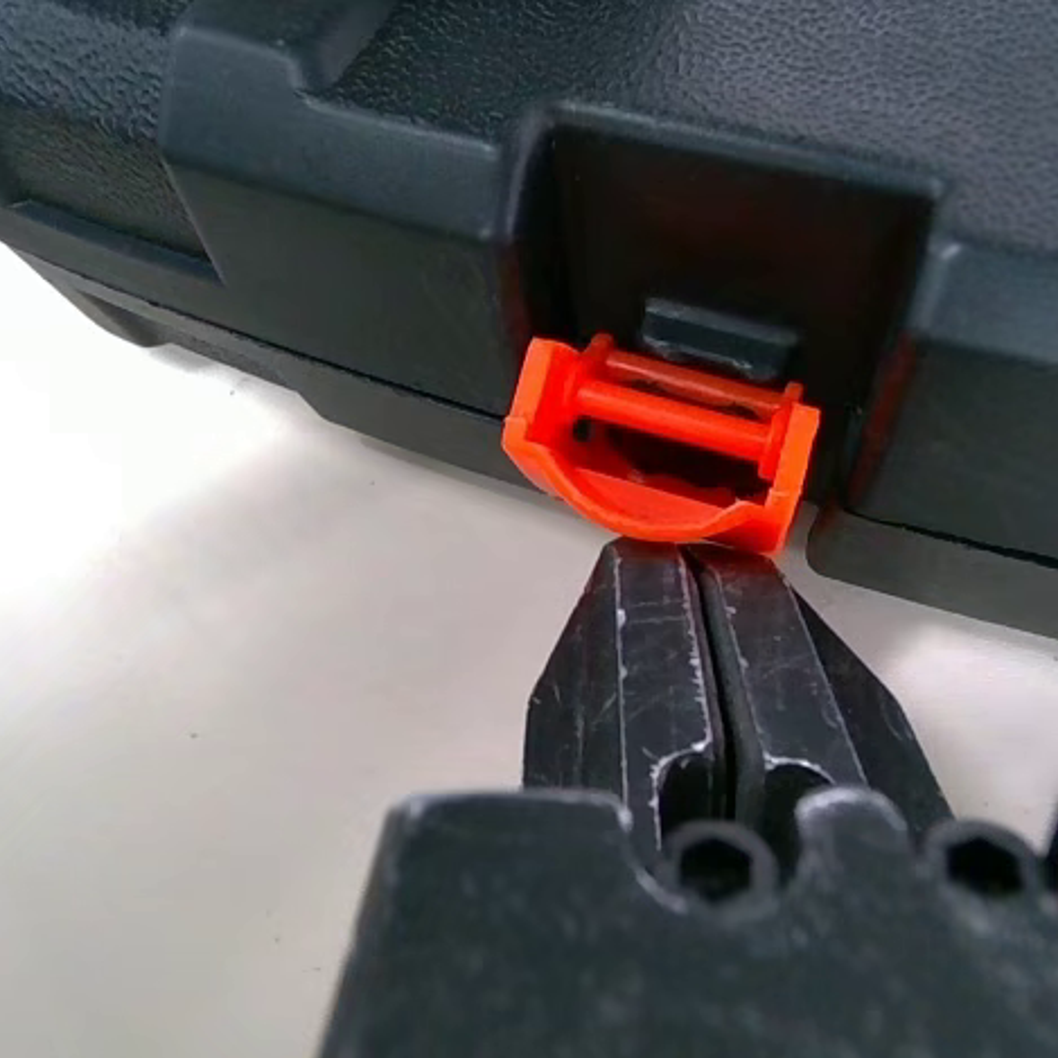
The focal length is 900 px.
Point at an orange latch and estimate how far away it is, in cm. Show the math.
Pixel: (671, 441)
Edges: (510, 408), (803, 484)
Apparent size = sqrt((803 - 510)^2 + (484 - 408)^2) = 303 px
True size: about 2.7 cm
Distance = focal length * true size / apparent size = 900 * 2.7 / 303 = 8.0 cm
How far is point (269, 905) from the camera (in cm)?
10.9
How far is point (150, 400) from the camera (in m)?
0.142
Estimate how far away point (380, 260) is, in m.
0.085
